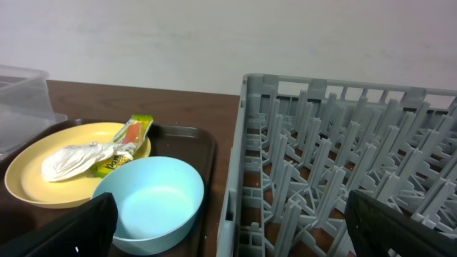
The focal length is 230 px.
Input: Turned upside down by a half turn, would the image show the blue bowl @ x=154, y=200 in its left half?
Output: No.
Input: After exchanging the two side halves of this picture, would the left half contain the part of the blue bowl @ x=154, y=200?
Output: No.
